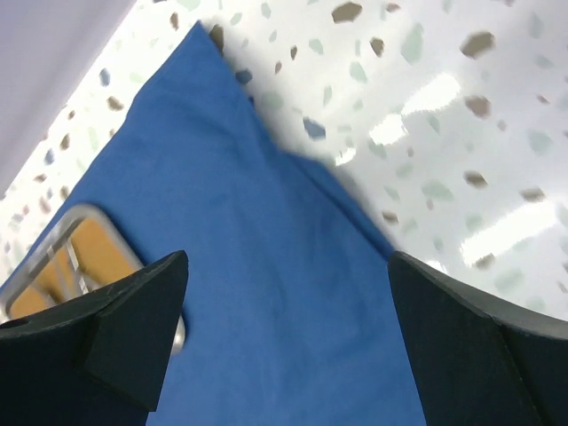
Q: what is distance of the spot at <43, 364> to the camera
A: Around 6.3 cm
Q: Report the depth value at the spot at <522, 339>.
A: Around 6.5 cm
Q: is the spot at <138, 62> behind the spot at <471, 131> depth-wise
Yes or no?
A: Yes
